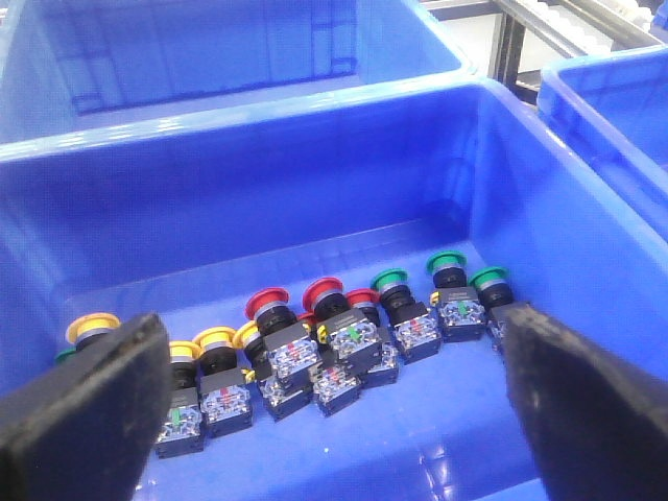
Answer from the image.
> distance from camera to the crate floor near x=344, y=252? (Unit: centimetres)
Approx. 51.6 centimeters
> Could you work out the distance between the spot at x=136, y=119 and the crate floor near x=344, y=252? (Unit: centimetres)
Approx. 36.1 centimeters
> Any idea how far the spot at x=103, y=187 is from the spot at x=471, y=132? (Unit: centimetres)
Approx. 31.8 centimeters
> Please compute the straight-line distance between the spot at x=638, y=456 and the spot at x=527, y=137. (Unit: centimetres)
Approx. 36.3 centimeters
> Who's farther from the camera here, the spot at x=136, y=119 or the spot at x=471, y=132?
The spot at x=136, y=119
